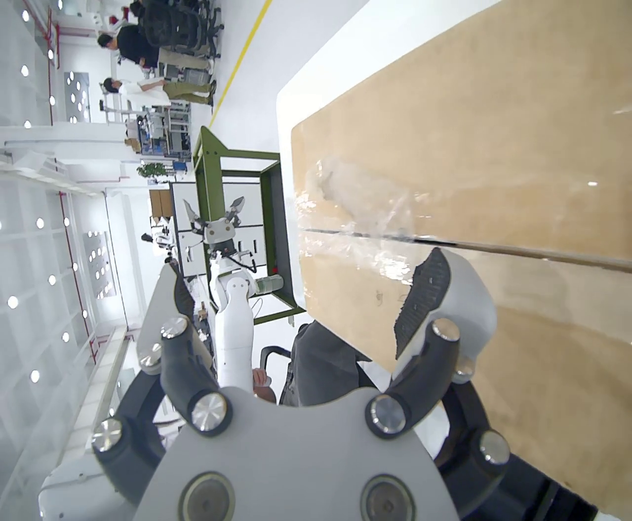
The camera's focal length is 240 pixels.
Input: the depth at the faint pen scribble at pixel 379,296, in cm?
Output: About 19.6 centimetres
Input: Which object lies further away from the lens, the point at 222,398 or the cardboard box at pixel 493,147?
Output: The cardboard box at pixel 493,147
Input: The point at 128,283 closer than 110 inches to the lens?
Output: No
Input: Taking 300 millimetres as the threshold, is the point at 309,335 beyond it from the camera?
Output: Yes
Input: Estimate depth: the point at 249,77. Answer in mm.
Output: About 2407 millimetres
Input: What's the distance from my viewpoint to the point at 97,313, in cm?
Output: About 564.9 centimetres
